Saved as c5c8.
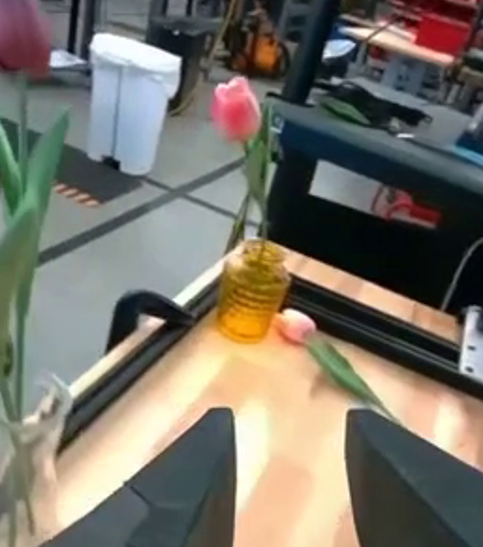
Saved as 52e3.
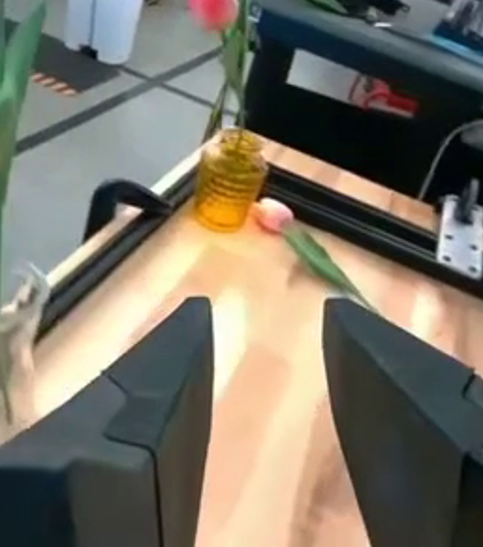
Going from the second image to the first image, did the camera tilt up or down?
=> Up
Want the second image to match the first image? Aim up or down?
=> Up
